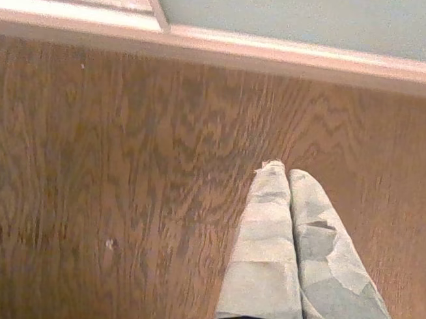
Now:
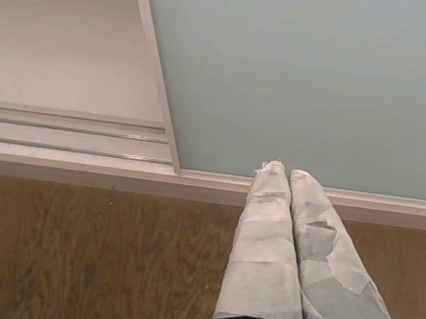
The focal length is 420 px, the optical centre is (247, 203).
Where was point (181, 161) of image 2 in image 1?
[166, 11]
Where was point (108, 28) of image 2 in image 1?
out of view
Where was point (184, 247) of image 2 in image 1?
[180, 126]
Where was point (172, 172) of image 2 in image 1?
[156, 26]
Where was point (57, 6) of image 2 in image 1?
out of view
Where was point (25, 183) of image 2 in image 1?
out of view
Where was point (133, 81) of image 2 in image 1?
out of view
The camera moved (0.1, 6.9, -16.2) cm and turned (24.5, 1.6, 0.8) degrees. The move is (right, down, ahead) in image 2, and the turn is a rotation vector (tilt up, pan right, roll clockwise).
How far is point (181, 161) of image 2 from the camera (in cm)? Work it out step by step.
In image 1: (166, 11)
Lens distortion: small
Without the rotation = (166, 11) rotated by (-24.5, -1.6, -0.8) degrees = (160, 203)
Parallax in y = 203 - 161 = 42 px
Pixels from centre = 203 - 203 = 0 px
Depth = (focal length * move down - pixels from centre * move ahead) / parallax = (420 * 6.9 - 0 * (-16.2)) / 42 = (2898 - 0) / 42 = 2898 / 42 = 69.0 cm
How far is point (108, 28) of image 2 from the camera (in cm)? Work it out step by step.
In image 1: out of view, so can't triangulate
Depth: about 83.7 cm
